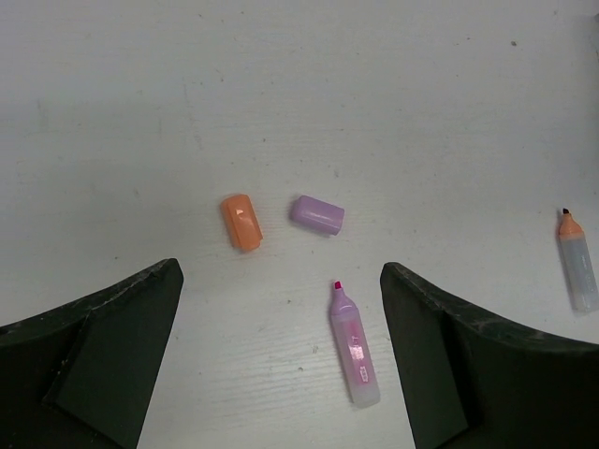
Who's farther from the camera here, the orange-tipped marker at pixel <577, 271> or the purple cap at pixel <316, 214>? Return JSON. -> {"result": "orange-tipped marker"}
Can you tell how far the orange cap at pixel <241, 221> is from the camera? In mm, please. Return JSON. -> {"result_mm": 287}
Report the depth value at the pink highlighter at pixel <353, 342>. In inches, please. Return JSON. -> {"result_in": 11.7}
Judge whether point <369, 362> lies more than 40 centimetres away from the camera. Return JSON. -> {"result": false}
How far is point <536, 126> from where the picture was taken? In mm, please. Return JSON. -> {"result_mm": 380}
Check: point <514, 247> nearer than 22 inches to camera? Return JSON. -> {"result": true}
